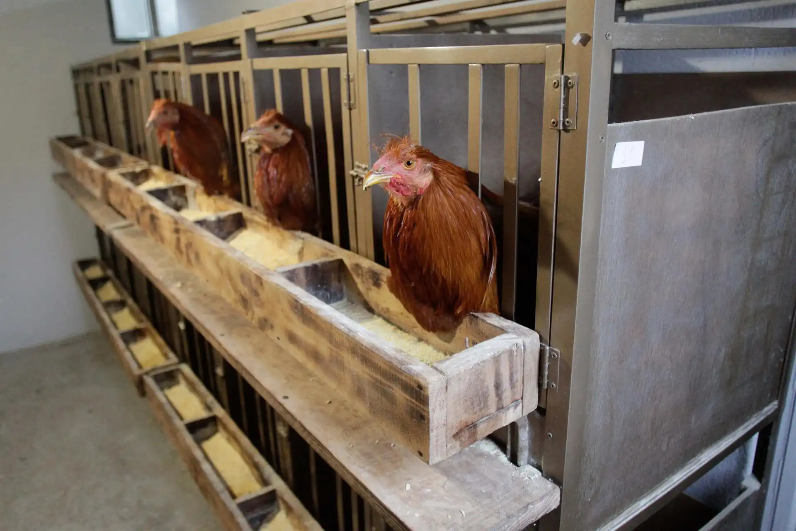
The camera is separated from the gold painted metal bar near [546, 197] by 38.6in.
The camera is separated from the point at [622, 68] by 62.9in.
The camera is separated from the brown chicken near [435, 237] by 42.3in.
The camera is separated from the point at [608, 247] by 39.3in.
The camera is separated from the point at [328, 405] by 46.2in.
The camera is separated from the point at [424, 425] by 37.6in.
